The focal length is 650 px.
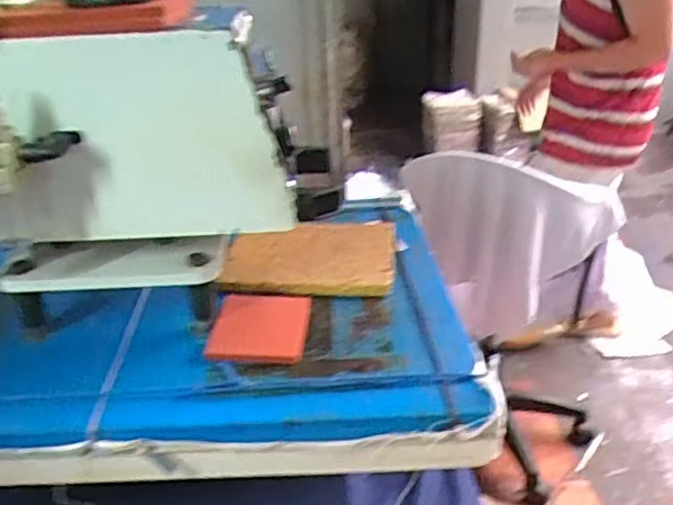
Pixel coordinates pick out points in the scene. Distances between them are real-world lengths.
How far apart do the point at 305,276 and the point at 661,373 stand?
1853 mm

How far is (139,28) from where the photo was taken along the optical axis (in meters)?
0.45

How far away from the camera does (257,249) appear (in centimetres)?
66.5

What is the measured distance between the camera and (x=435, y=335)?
1.823ft

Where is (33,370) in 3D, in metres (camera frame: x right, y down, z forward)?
(-0.248, 0.096, 0.510)

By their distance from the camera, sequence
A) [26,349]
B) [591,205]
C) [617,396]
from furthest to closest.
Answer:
[617,396]
[591,205]
[26,349]

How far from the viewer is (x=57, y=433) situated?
452 mm

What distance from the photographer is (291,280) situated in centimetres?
62.1

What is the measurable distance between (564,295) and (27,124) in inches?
45.91

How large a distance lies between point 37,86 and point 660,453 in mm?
1848

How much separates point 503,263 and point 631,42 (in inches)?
30.63

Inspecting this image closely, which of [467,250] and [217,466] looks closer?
[217,466]

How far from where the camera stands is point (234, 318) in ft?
1.85

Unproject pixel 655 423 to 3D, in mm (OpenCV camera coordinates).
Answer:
(901, 485, 1908)

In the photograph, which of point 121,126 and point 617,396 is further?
point 617,396

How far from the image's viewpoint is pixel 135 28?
45.5 cm

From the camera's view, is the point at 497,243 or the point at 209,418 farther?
the point at 497,243

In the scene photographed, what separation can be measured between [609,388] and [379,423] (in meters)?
1.79

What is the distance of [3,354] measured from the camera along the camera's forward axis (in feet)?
1.75

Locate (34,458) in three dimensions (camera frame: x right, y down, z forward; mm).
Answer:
(-219, 149, 452)

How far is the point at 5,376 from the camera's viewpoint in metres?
0.50

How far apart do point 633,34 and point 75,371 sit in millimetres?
1716

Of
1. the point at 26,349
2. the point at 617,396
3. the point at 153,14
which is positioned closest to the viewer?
the point at 153,14
